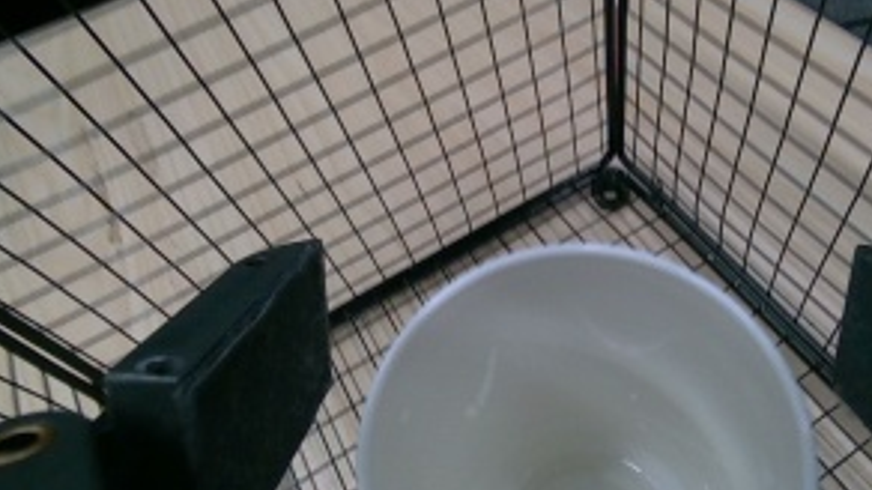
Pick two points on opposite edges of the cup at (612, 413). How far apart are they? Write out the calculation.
Physical size ≈ 7.0 cm
Edges: (365, 413), (807, 413)
Size in pixels = 807 − 365 = 442 px
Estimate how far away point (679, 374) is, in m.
0.135
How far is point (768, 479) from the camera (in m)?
0.113
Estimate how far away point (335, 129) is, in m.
0.310
